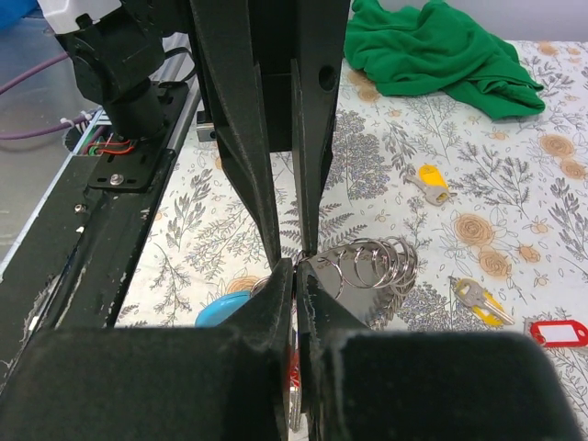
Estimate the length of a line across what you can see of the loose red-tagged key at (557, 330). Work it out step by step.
Actual size ≈ 2.4 cm
Edge pixels: (557, 320), (557, 347)
Size in the image = 347 − 320 = 27 px
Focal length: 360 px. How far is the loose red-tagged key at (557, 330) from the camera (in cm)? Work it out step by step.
Depth = focal length × actual size ÷ size in the image = 360 × 2.4 ÷ 27 = 32.0 cm
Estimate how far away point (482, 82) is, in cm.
46.3
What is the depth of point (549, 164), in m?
0.416
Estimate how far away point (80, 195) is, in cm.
39.9
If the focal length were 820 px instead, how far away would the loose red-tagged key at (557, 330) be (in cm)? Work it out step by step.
Depth = focal length × actual size ÷ size in the image = 820 × 2.4 ÷ 27 = 72.9 cm
